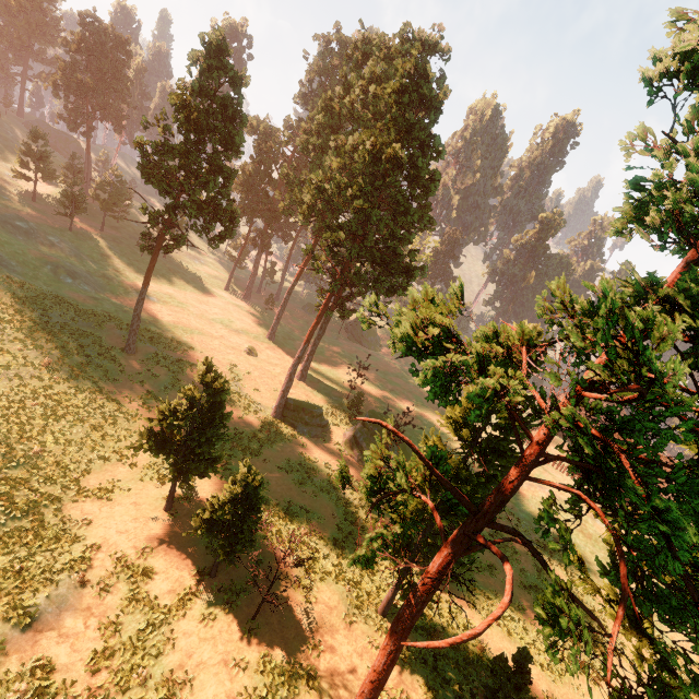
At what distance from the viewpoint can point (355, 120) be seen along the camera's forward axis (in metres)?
33.3

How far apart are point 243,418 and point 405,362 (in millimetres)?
43483

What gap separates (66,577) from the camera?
45.5 feet

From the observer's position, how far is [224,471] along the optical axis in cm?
2361

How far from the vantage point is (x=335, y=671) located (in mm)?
14742

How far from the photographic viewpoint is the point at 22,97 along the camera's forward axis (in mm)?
66875

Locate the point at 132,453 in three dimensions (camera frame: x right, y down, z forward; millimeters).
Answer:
(-13598, 6542, 21922)

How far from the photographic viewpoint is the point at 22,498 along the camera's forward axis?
52.7 feet

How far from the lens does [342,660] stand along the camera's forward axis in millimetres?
15281

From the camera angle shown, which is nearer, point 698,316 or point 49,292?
point 698,316

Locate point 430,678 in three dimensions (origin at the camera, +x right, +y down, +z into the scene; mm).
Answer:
(3798, 15369, 16312)

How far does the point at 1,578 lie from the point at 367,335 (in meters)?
57.6

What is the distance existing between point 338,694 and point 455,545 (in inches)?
461

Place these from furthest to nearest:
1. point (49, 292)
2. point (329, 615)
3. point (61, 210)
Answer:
point (61, 210) > point (49, 292) > point (329, 615)

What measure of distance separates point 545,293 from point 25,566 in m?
20.8

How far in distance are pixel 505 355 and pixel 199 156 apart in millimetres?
25421

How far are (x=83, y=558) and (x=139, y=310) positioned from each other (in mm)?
19521

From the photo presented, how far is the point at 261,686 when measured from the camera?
1287 cm

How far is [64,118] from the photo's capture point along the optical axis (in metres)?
53.8

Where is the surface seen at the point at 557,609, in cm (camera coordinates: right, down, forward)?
(279, 350, 469)

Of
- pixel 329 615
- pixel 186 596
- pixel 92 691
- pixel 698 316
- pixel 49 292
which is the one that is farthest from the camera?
pixel 49 292

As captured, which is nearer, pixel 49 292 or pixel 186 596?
pixel 186 596
